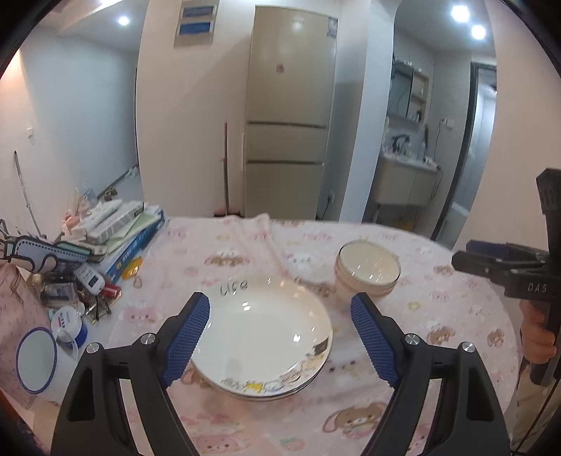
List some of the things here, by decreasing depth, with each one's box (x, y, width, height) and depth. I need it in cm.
bathroom sink: [383, 153, 54, 20]; 161.4 cm
beige refrigerator: [244, 6, 94, 213]; 98.2 cm
blue book: [105, 211, 59, 72]; 44.7 cm
white plate: [339, 240, 62, 46]; 38.4 cm
white bowl: [334, 240, 67, 64]; 37.8 cm
white plate: [191, 277, 141, 121]; 30.0 cm

